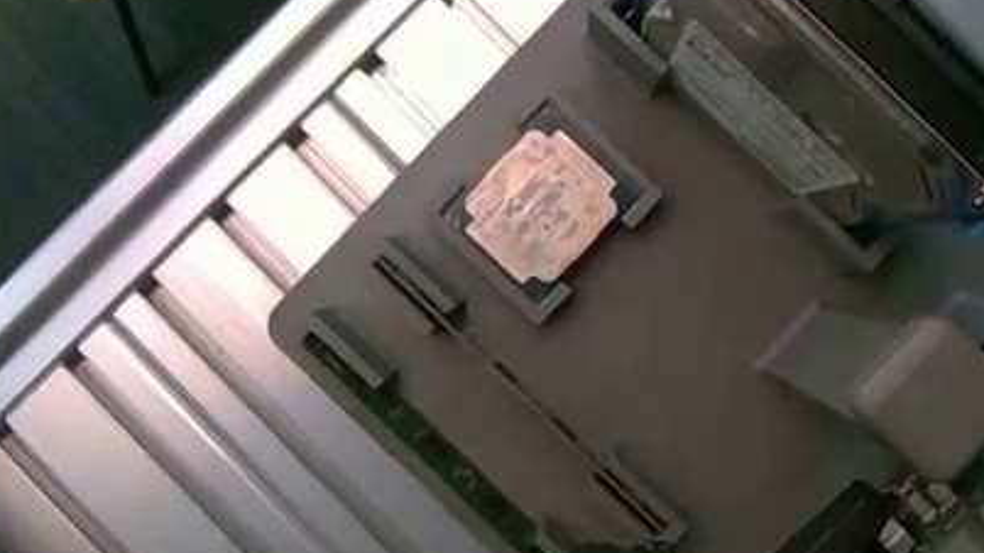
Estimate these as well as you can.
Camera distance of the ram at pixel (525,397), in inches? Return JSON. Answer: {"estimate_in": 13.1}
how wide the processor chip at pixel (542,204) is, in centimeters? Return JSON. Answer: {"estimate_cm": 5.0}
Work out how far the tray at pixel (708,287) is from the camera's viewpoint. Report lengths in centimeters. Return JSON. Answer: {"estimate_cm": 35.0}
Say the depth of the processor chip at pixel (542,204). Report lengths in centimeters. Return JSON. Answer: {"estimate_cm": 33.9}
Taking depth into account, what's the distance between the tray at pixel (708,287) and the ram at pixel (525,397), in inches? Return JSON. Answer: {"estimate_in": 3.1}
